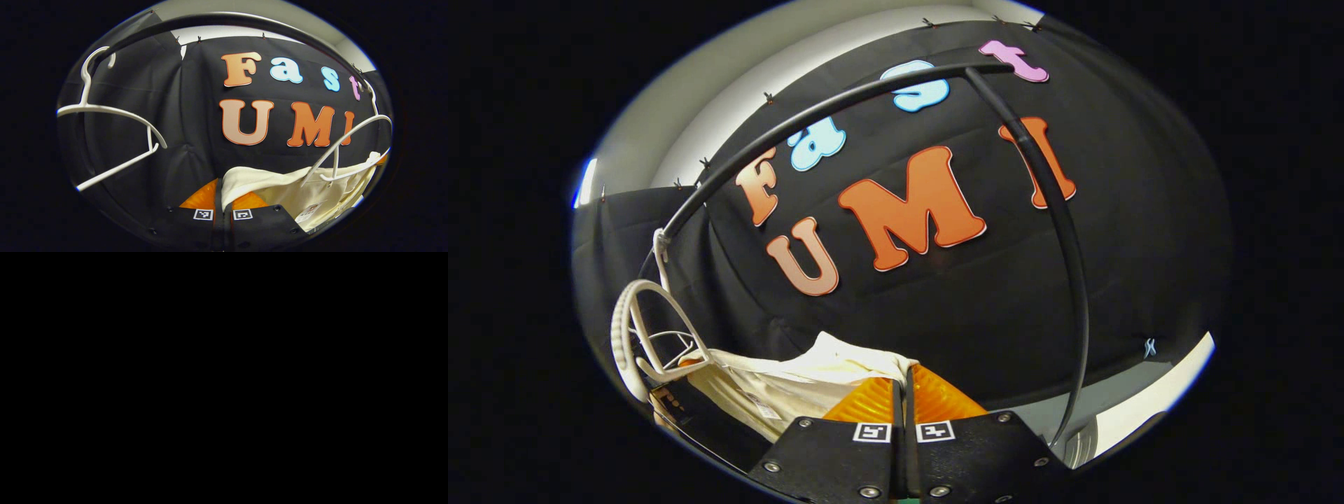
- Give me the depth of the spot at pixel [283, 58]. Give it in inches.
- About 24.0 inches from the camera.
- What's the depth to the spot at pixel [161, 183], in inches?
- 21.5 inches or so.
- please estimate depth for the spot at pixel [162, 129]
Give it in inches.
- 23.4 inches or so.
